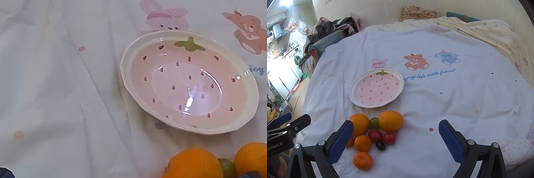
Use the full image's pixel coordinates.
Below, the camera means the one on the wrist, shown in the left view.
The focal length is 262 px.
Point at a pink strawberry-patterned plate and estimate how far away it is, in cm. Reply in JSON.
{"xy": [245, 117], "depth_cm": 31.1}
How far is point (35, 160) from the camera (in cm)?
24.6
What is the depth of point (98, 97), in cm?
32.0
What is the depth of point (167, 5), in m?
0.494
